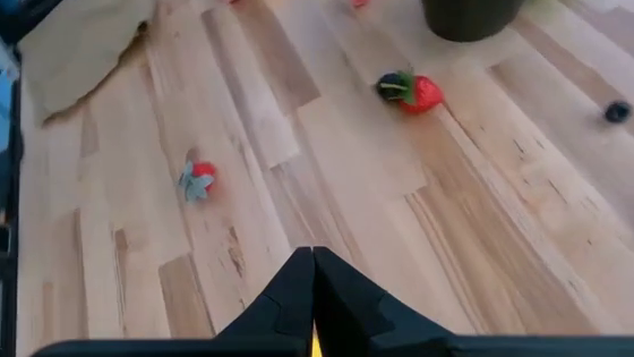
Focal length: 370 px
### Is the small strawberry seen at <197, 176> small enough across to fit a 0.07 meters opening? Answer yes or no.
yes

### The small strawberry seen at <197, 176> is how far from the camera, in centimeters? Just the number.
35.7

